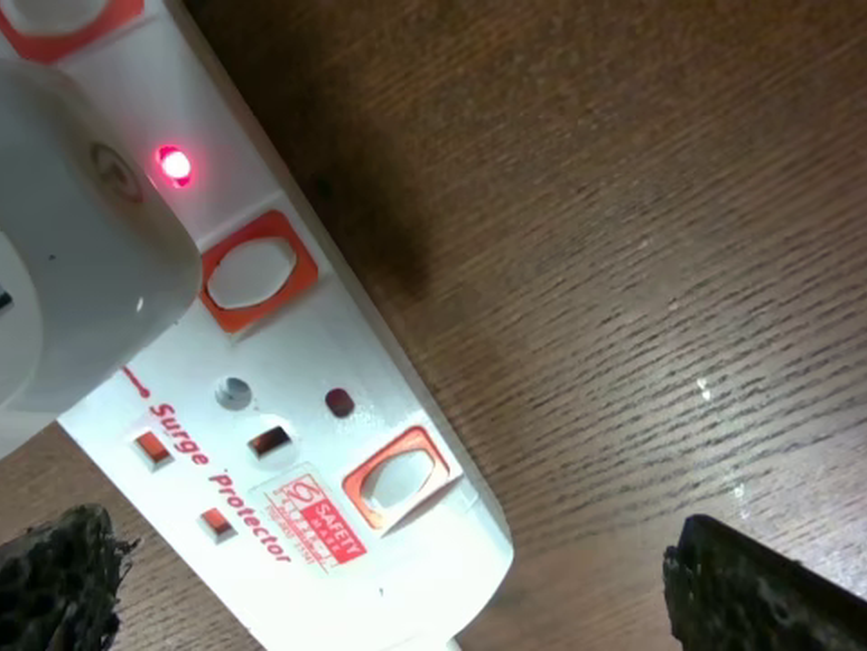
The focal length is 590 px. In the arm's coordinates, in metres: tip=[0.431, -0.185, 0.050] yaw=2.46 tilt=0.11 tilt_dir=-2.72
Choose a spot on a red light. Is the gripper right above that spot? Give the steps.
Red light: at (174, 160)
Spot straight below the gripper: (392, 439)
Error right in the picture: about -0.039 m
Error up in the picture: about 0.057 m
Picture right, in the arm's axes = (cos(yaw), sin(yaw)) = (cos(2.46), sin(2.46)) = (-0.777, 0.630)
Picture up, in the arm's axes = (-sin(yaw), cos(yaw)) = (-0.630, -0.777)
Move = error right * picture right + error up * picture up = -0.039 * (-0.777, 0.630) + 0.057 * (-0.630, -0.777) = (-0.006, -0.069) m
New position = tip + move = (0.431, -0.185) + (-0.006, -0.069) = (0.425, -0.254) m
Length of the move = sqrt((-0.006)^2 + (-0.069)^2) = 0.069 m
Lined up (within 0.02 m)? 0.069 >= 0.02, so no
